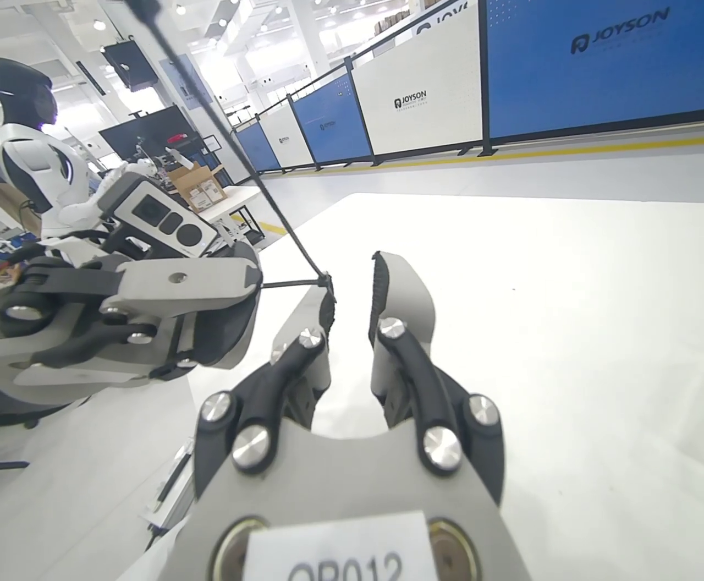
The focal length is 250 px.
Tell which is farther away: the point at 218,408 or the point at 98,24.
the point at 98,24
Compare the point at 510,30 with the tabletop seen at 550,330: which one is closer to the camera?
the tabletop seen at 550,330
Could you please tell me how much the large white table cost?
I'm sorry, but the photo can't show what the table cost.
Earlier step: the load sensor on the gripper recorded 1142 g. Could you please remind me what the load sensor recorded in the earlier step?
It recorded 1142 g.
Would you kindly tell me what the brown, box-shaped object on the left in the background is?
It appears to be an open cardboard box.
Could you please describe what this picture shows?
A grey and black robotic gripper is seen over a white surface, with another gripper holding a thin black strand beside it, in a bright indoor workspace with blue and white partitions.
The tabletop seen at 550,330 from the point at 649,320, distance? Say it as you would aloud.
eight centimetres
